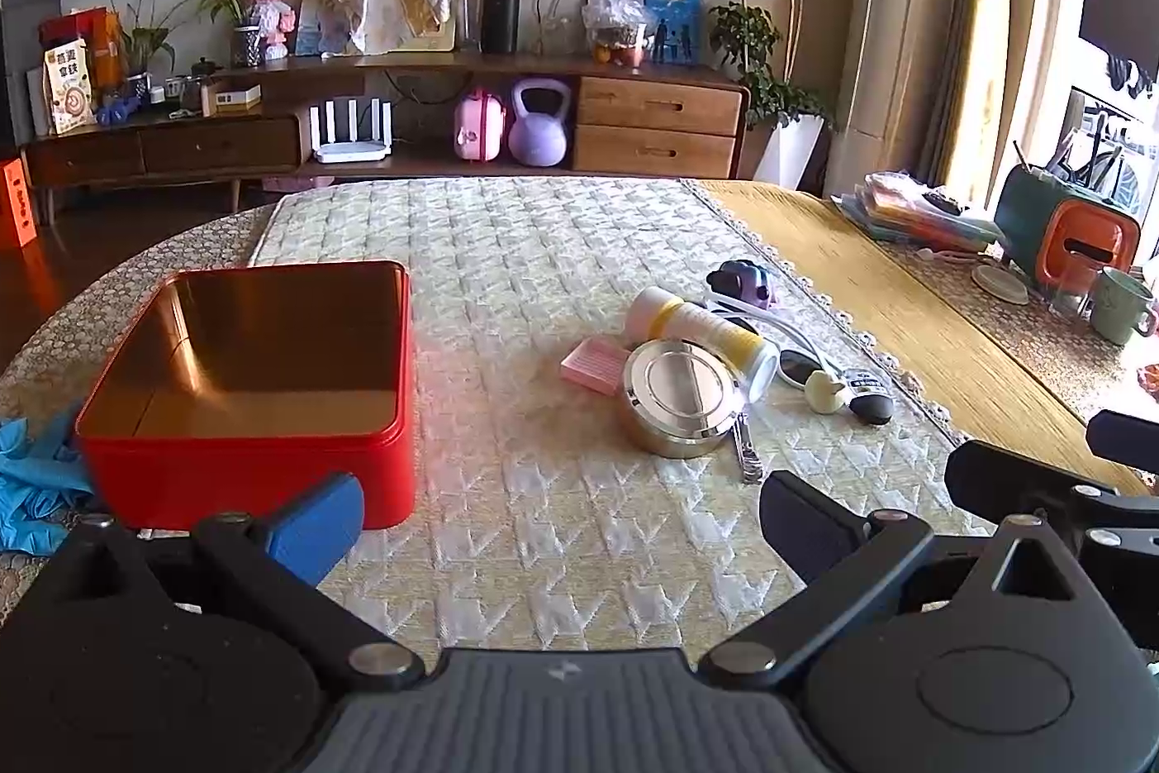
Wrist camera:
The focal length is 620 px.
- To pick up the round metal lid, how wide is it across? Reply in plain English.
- I'd put it at 2.9 in.
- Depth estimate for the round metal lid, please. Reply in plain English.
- Close to 14.1 in.
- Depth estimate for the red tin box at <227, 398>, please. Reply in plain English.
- I'd say 14.3 in.
